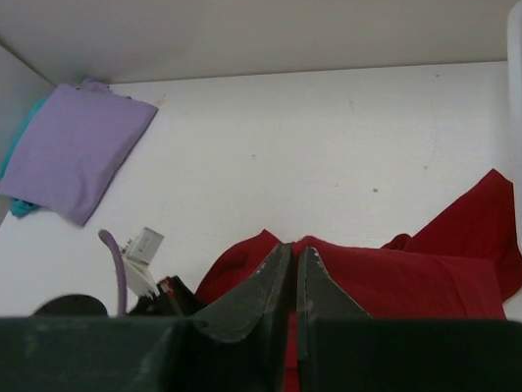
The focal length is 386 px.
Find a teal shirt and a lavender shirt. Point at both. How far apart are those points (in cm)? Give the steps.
Teal shirt: pixel (15, 207), depth ≈ 70.7 cm
Lavender shirt: pixel (71, 155), depth ≈ 68.3 cm
Gap across the image ≈ 15.2 cm
Depth gap = 70.7 − 68.3 = 2.4 cm
Distance = √(gap across the image² + depth gap²) = √(15.2² + 2.4²) = 15.4 cm
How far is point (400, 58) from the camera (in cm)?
58.6
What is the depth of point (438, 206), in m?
0.49
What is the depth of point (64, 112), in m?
0.72
